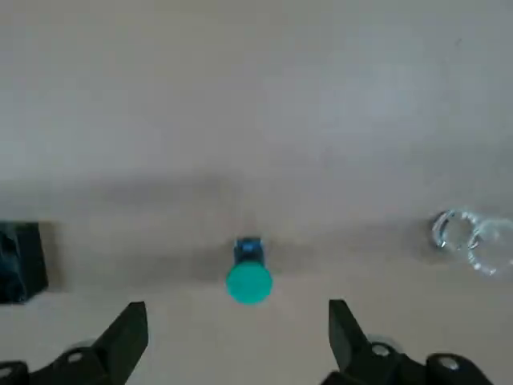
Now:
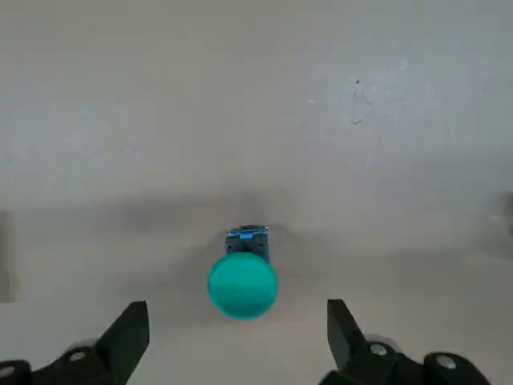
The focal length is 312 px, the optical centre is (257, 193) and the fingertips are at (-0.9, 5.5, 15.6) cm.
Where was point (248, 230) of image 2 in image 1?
[250, 243]
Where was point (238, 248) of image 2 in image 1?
[243, 256]
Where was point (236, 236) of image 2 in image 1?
[240, 246]
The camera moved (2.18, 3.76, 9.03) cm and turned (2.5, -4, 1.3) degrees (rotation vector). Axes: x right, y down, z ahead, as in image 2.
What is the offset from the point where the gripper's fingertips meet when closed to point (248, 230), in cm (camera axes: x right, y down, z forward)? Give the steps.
Same point in image 1: (250, 243)
Lens distortion: small
Without the rotation = (250, 243) rotated by (-2.5, 4, -1.3) degrees = (273, 257)
Shift in y = 257 − 230 = 27 px
Pixels from centre = 257 − 193 = 64 px
Depth = (focal length × move down − pixels from centre × move ahead) ÷ shift = (312 × 3.76 − 64 × 9.03) ÷ 27 = (1173.12 − 577.92) ÷ 27 = 595.2 ÷ 27 = 22.0 cm
Right of the camera = (x − centre x) × depth ÷ focal length = (248 − 257) × 22.0 ÷ 312 = -0.6 cm
Down from the camera = (y − centre y) × depth ÷ focal length = (230 − 193) × 22.0 ÷ 312 = 2.6 cm
From the fingertips = (right, down, depth) − fingertips = (-0.6, 2.6, 22.0) − (-0.9, 5.5, 15.6) = (0.3, -2.9, 6.4) cm
Between the fingers? no
